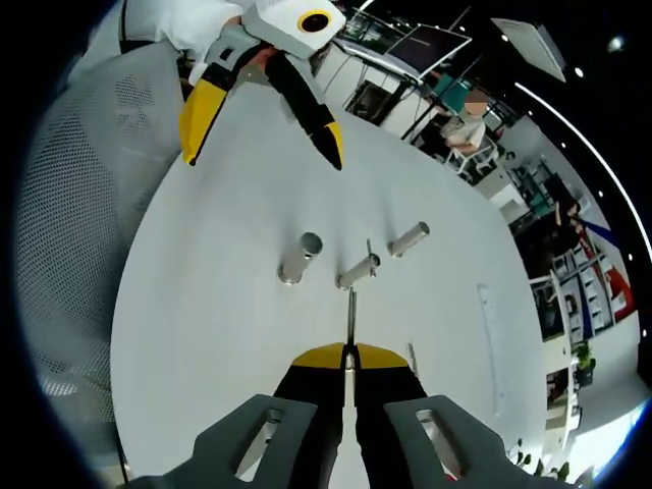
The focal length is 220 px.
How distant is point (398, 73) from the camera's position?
1.437 feet

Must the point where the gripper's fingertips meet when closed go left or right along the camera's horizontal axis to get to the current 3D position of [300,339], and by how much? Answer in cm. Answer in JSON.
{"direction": "left", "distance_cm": 4.0}

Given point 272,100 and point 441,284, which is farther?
point 272,100

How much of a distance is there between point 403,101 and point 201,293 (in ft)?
6.938

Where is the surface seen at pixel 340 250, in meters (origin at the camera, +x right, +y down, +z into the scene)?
(0.003, 0.000, 0.261)

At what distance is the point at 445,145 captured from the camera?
180.8cm

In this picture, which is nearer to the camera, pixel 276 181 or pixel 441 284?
pixel 276 181

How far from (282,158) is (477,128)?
2.140 m

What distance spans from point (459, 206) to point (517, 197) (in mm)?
3232

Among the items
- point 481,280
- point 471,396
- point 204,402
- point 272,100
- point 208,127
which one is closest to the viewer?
point 208,127

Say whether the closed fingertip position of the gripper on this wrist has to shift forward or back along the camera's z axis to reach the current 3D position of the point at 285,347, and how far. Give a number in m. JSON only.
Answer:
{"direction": "forward", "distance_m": 0.053}

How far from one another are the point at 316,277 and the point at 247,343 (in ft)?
0.328

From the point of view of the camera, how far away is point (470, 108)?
128.6 centimetres

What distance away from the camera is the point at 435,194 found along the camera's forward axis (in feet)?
1.571

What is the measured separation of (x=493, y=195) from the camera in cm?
252.8

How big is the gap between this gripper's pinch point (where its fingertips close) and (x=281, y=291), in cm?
10.0

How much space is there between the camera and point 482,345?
1.029 feet

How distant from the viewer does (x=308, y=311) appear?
0.206m

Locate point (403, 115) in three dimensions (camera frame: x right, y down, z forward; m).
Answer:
(0.608, -1.249, 1.675)

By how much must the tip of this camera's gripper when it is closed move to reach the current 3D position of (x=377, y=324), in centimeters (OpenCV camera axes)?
(4.0, 2.4, 11.0)

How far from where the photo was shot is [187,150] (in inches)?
2.98

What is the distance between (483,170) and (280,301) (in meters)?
3.679

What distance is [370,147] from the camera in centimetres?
43.3

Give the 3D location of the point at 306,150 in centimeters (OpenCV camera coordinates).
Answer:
(-5.3, -16.2, 32.5)

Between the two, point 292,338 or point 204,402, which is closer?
point 204,402

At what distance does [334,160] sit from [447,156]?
2.176 m

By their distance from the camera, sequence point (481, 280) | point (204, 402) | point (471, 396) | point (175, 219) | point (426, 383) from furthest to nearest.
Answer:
point (481, 280)
point (471, 396)
point (426, 383)
point (175, 219)
point (204, 402)
